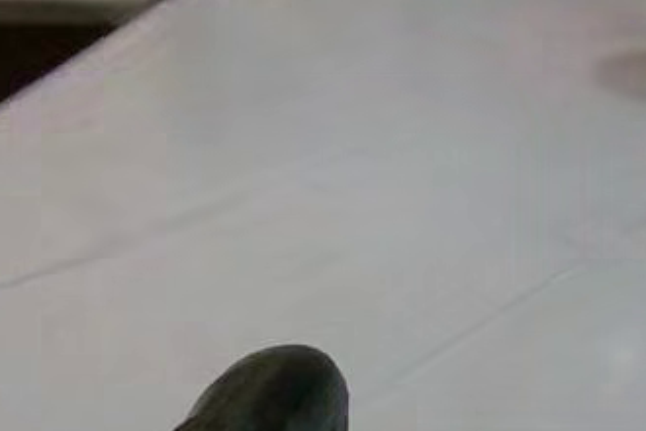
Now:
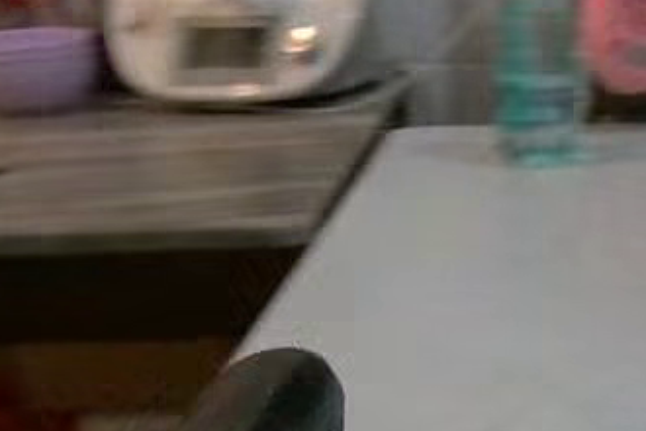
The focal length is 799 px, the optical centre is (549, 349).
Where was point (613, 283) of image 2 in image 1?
[445, 71]
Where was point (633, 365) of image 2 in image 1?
[411, 152]
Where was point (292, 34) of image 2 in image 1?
out of view
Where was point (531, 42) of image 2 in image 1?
out of view
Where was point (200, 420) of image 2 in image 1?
on the gripper
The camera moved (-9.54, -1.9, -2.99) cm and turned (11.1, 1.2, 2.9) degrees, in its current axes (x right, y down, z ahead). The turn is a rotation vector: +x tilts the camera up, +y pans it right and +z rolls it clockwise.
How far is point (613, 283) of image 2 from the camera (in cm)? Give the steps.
Match in image 1: (445, 71)
Lens distortion: small
Without the rotation = (445, 71) rotated by (-11.1, -1.2, -2.9) degrees = (423, 241)
Disparity in x = 423 - 613 = -190 px
Pixels from centre = 423 - 549 = -126 px
Depth = (focal length * move right - pixels from centre * move ahead) / disparity = (799 * (-9.54) - (-126) * (-2.99)) / (-190) = (-7622.46 - 376.74) / (-190) = -7999.2 / (-190) = 42.1 cm
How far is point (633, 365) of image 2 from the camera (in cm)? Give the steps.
Match in image 1: (411, 152)
Lens distortion: small
Without the rotation = (411, 152) rotated by (-11.1, -1.2, -2.9) degrees = (392, 318)
Disparity in x = 392 - 633 = -241 px
Pixels from centre = 392 - 549 = -157 px
Depth = (focal length * move right - pixels from centre * move ahead) / disparity = (799 * (-9.54) - (-157) * (-2.99)) / (-241) = (-7622.46 - 469.43) / (-241) = -8091.89 / (-241) = 33.6 cm
